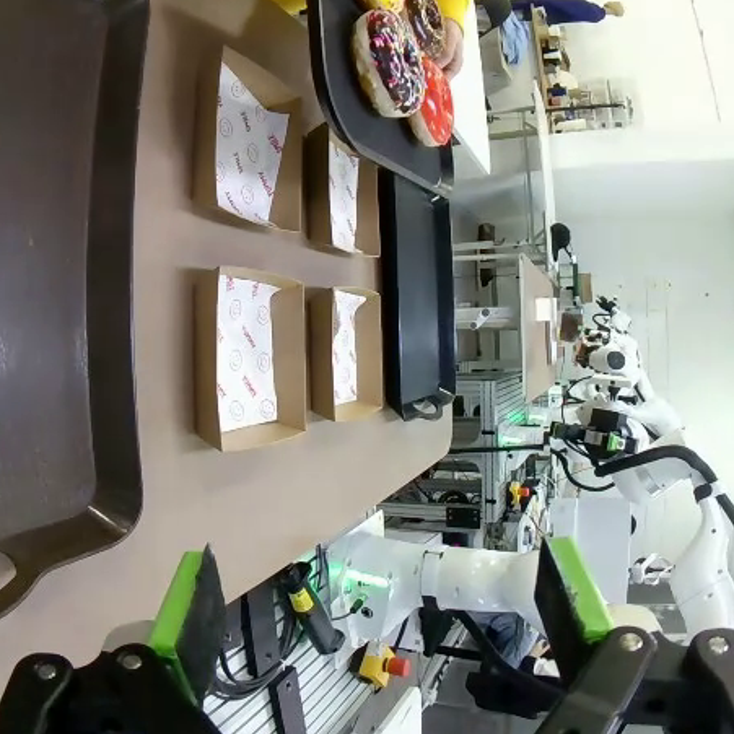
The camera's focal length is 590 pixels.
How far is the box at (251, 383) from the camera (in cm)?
52.6
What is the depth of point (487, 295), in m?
4.32
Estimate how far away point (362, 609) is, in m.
0.99
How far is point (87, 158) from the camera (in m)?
0.34
